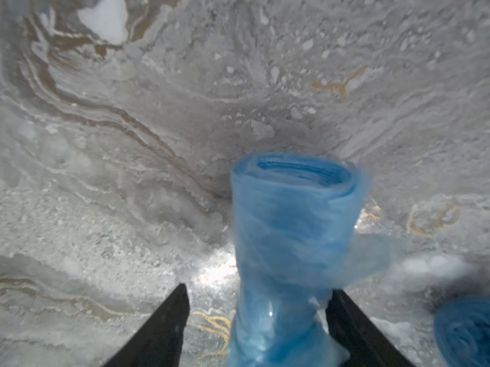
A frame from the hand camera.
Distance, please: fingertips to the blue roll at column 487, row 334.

95 mm

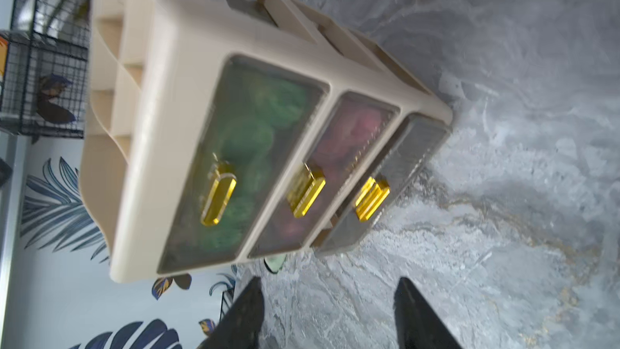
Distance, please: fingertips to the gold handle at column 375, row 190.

166 mm

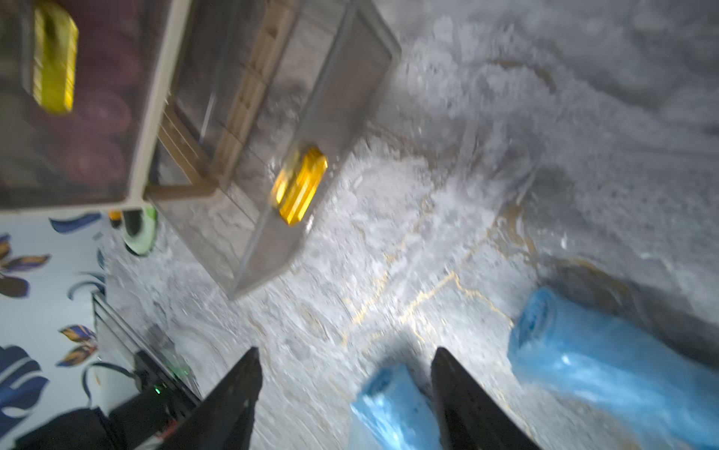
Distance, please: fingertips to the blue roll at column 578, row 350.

105 mm

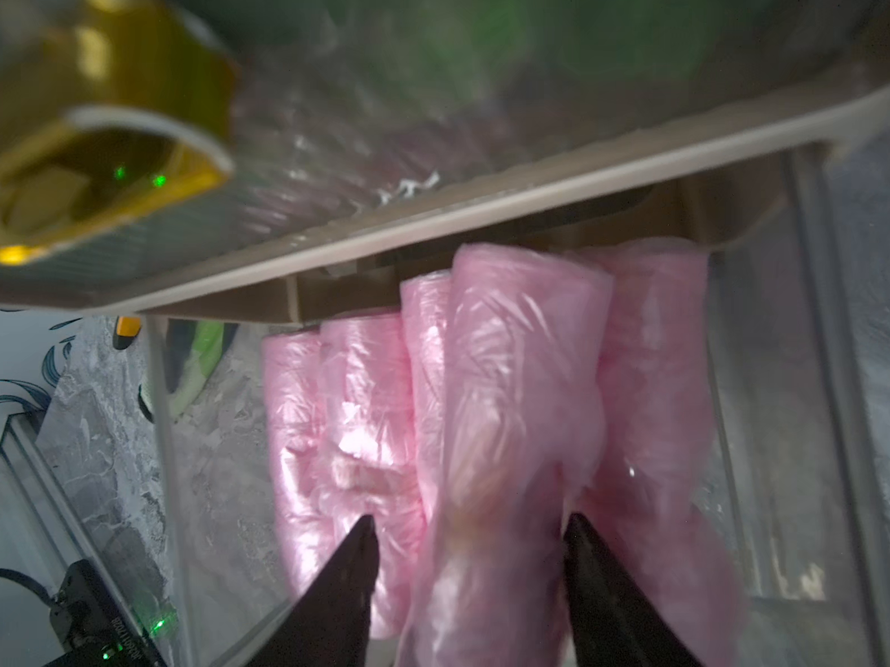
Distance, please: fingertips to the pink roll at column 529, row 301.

57 mm

